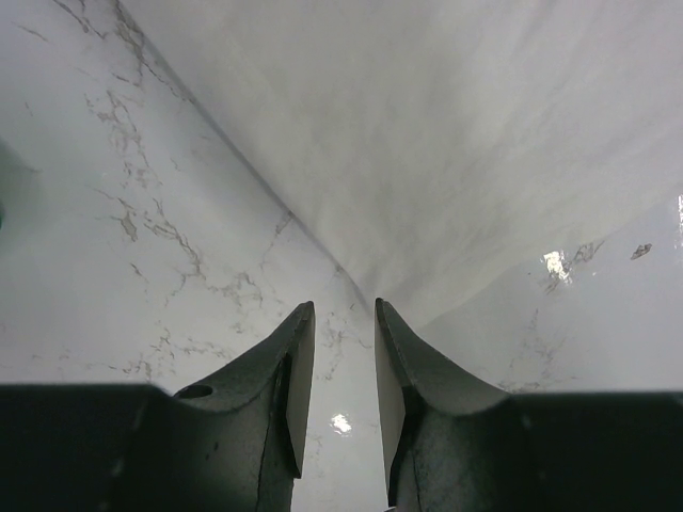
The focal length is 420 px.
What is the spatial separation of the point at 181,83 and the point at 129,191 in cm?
4.9

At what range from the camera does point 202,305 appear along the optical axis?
0.200m

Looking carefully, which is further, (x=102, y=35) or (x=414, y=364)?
(x=102, y=35)

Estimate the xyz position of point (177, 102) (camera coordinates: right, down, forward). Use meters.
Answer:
(-0.062, -0.057, 0.152)

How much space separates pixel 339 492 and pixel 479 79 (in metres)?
0.279

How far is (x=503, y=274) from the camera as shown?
20.8 cm

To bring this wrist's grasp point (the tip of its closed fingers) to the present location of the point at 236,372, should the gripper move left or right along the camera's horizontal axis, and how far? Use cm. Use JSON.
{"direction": "left", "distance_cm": 2.1}

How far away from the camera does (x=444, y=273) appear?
204 millimetres

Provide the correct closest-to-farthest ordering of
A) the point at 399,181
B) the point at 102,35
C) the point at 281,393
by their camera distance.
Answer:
the point at 281,393 → the point at 102,35 → the point at 399,181

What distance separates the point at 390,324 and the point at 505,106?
0.104 metres

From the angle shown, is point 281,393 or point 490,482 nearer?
point 490,482

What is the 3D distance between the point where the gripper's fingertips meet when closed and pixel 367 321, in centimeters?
6.9

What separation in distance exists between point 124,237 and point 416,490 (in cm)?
16.0

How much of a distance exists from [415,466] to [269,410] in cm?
2.5

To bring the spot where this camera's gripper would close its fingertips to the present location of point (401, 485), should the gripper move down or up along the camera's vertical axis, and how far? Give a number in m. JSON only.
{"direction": "down", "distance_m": 0.024}

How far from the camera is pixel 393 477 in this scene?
92mm

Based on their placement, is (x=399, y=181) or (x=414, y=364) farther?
(x=399, y=181)

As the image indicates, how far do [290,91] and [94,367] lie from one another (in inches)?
6.78

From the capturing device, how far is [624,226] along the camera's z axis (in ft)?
0.657

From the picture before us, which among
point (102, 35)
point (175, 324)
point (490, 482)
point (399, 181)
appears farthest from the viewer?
point (175, 324)

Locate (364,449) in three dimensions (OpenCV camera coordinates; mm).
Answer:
(11, 126, 273)

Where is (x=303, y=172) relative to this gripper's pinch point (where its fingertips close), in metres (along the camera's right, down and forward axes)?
(-0.016, -0.053, 0.022)

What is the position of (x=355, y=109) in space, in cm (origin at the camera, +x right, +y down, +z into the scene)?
(0.3, -5.7, 16.0)

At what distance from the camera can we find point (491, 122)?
0.549 feet

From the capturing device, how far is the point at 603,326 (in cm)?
23.4

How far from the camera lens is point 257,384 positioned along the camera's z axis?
0.078 meters

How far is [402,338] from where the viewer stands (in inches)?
4.22
